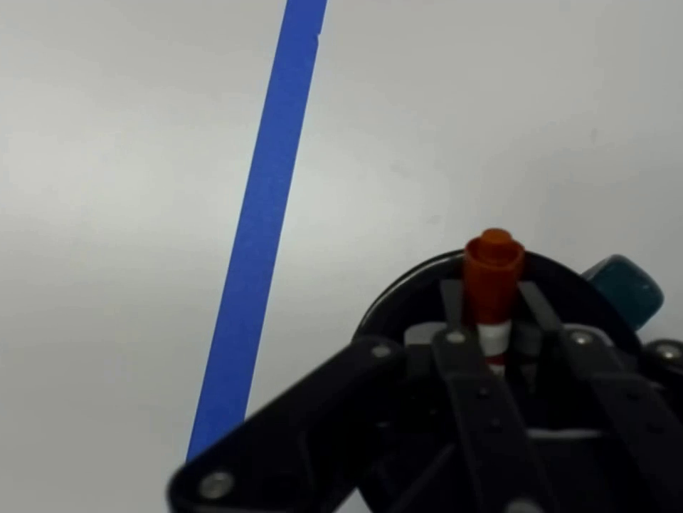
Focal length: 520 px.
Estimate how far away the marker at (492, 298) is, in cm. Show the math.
Physical span ~ 1.5 cm
Edges: (463, 293), (513, 303)
Apparent span = sqrt((513 - 463)**2 + (303 - 293)**2) = 51 px
Depth = focal length * physical span / apparent span = 520 * 1.5 / 51 = 15.3 cm
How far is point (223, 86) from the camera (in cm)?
29.8
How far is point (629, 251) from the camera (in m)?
0.272
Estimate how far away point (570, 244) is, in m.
0.273
